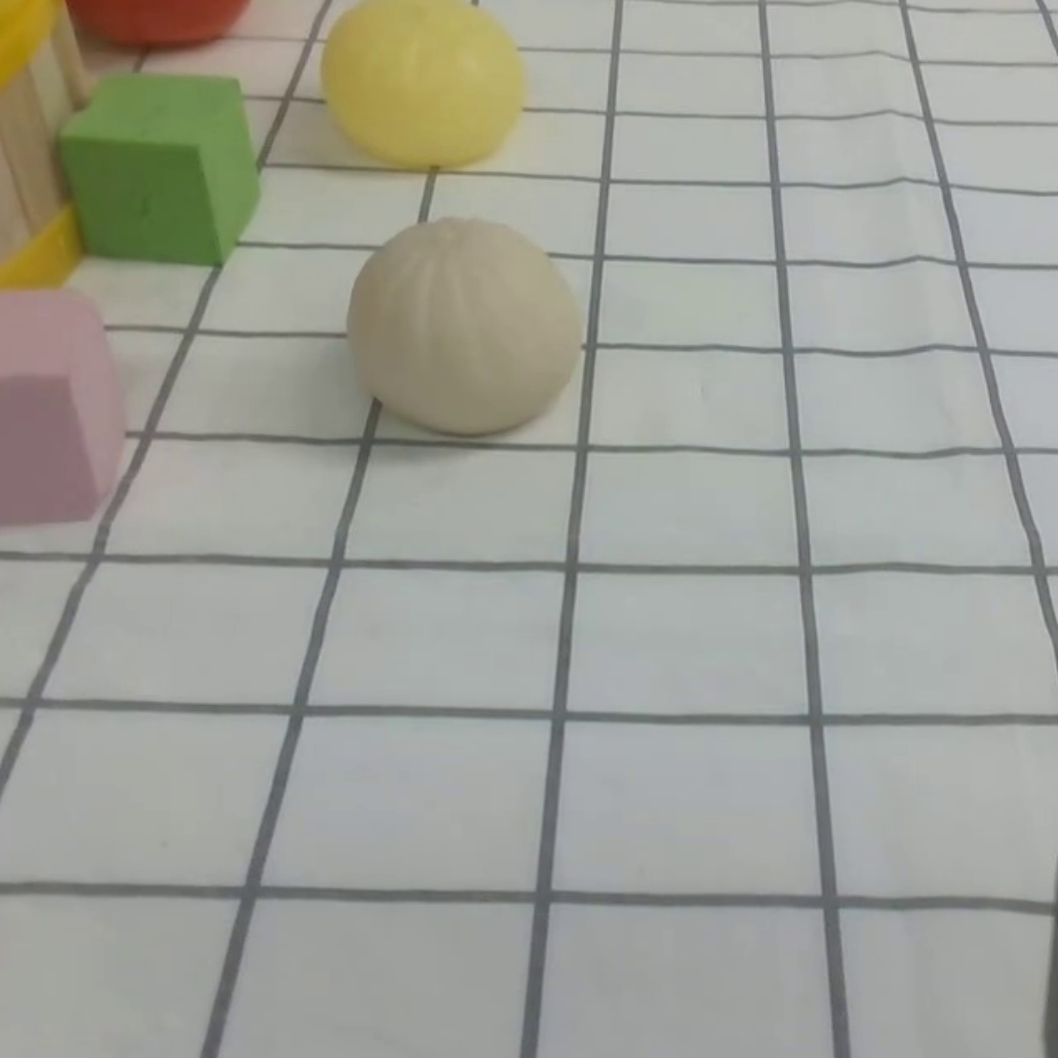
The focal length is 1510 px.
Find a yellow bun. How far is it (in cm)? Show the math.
Location: (424, 67)
Opposite edges: (322, 79), (524, 79)
Span in the image = 524 - 322 = 202 px
True span ≈ 5.5 cm
Depth = focal length · true span / span in the image = 1510 · 5.5 / 202 = 41.1 cm
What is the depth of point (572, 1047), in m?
0.232
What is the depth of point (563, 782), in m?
0.269
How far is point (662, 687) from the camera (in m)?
0.286
